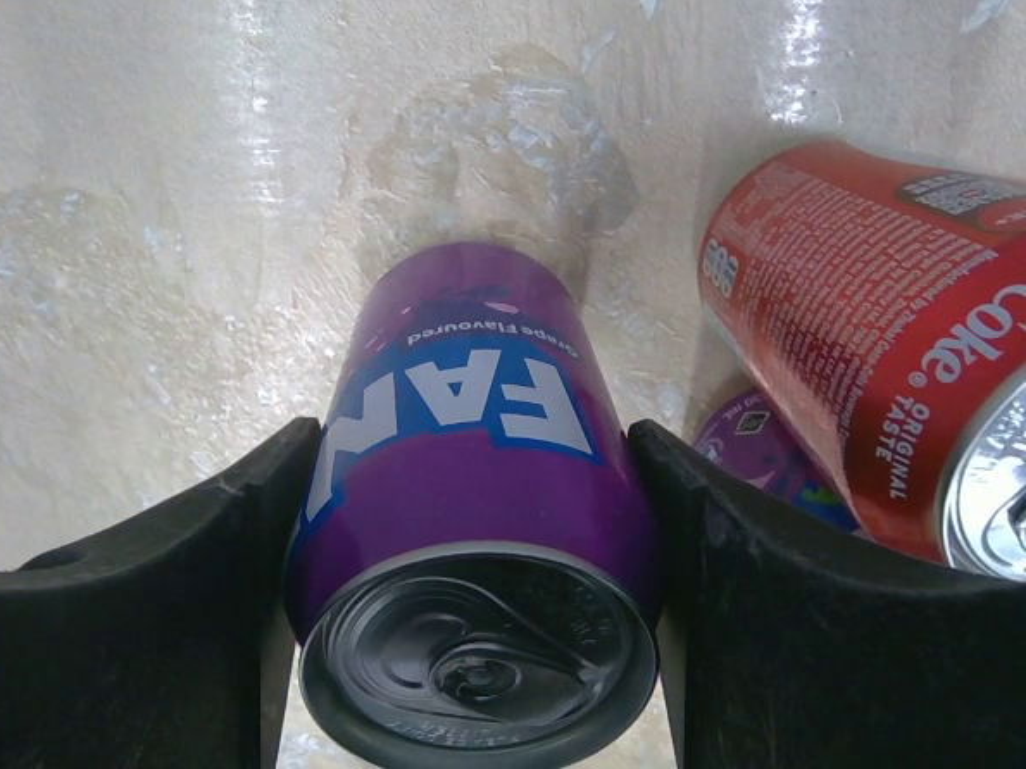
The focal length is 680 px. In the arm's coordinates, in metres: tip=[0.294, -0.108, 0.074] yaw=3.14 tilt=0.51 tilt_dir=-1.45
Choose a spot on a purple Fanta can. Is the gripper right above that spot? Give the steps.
Purple Fanta can: at (747, 440)
Where the gripper would land: (480, 436)
Gap right in the picture: about 0.071 m
Gap up in the picture: about -0.019 m
Picture right, in the arm's axes = (cos(yaw), sin(yaw)) = (cos(3.14), sin(3.14)) = (-1.000, 0.002)
Picture up, in the arm's axes = (-sin(yaw), cos(yaw)) = (-0.002, -1.000)
Move = gap right * picture right + gap up * picture up = 0.071 * (-1.000, 0.002) + (-0.019) * (-0.002, -1.000) = (-0.071, 0.019) m
Target = tip + move = (0.294, -0.108) + (-0.071, 0.019) = (0.223, -0.089) m
Length of the move = sqrt((-0.071)^2 + 0.019^2) = 0.073 m
Lined up (within 0.02 m)? 0.073 >= 0.02, so no
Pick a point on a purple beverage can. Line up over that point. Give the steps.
Purple beverage can: at (471, 561)
Where the gripper would land: (480, 436)
Gap right in the picture: about 0.003 m
Gap up in the picture: about 0.010 m, after correcting for the viewing angle (in raw pixels, the point is below the landing spot)
Picture right, in the arm's axes = (cos(yaw), sin(yaw)) = (cos(3.14), sin(3.14)) = (-1.000, 0.002)
Picture up, in the arm's axes = (-sin(yaw), cos(yaw)) = (-0.002, -1.000)
Move = gap right * picture right + gap up * picture up = 0.003 * (-1.000, 0.002) + 0.010 * (-0.002, -1.000) = (-0.003, -0.010) m
Target = tip + move = (0.294, -0.108) + (-0.003, -0.010) = (0.291, -0.118) m
Length of the move = sqrt((-0.003)^2 + (-0.010)^2) = 0.010 m
Lined up before the move (within 0.02 m)? 0.010 < 0.02, so yes
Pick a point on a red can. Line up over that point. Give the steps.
Red can: at (863, 276)
Where the gripper would land: (480, 436)
Gap right in the picture: about 0.067 m
Gap up in the picture: about 0.042 m
Picture right, in the arm's axes = (cos(yaw), sin(yaw)) = (cos(3.14), sin(3.14)) = (-1.000, 0.002)
Picture up, in the arm's axes = (-sin(yaw), cos(yaw)) = (-0.002, -1.000)
Move = gap right * picture right + gap up * picture up = 0.067 * (-1.000, 0.002) + 0.042 * (-0.002, -1.000) = (-0.067, -0.042) m
Target = tip + move = (0.294, -0.108) + (-0.067, -0.042) = (0.227, -0.150) m
Length of the move = sqrt((-0.067)^2 + (-0.042)^2) = 0.079 m
Lined up before the move (within 0.02 m)? 0.079 >= 0.02, so no
